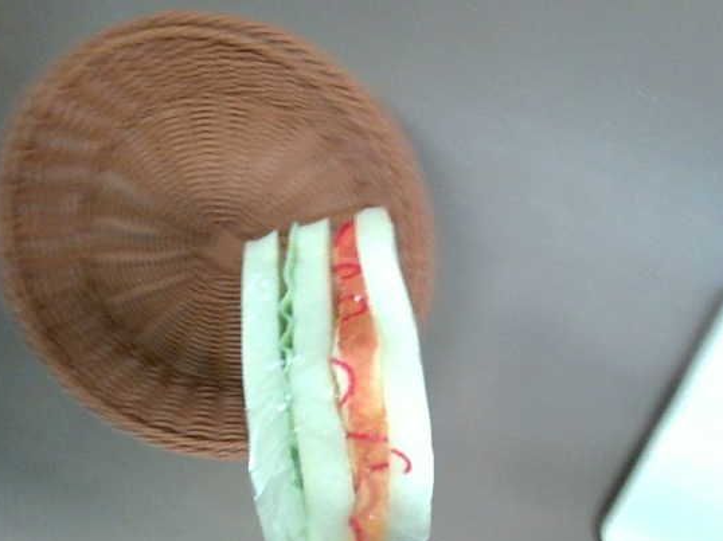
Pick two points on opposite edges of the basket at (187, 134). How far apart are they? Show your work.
Actual span ≈ 28.8 cm
Opposite edges: (35, 350), (366, 92)
Span in the image = √((366 − 35)² + (350 − 92)²) = 420 px
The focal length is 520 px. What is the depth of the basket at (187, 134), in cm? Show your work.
Distance = focal length × actual span ÷ span in the image = 520 × 28.8 ÷ 420 = 35.7 cm
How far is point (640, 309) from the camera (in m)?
0.41
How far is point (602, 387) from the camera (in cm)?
42.7
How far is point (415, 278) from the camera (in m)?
0.35
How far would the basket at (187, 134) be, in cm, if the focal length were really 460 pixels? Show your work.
Distance = focal length × actual span ÷ span in the image = 460 × 28.8 ÷ 420 = 31.5 cm
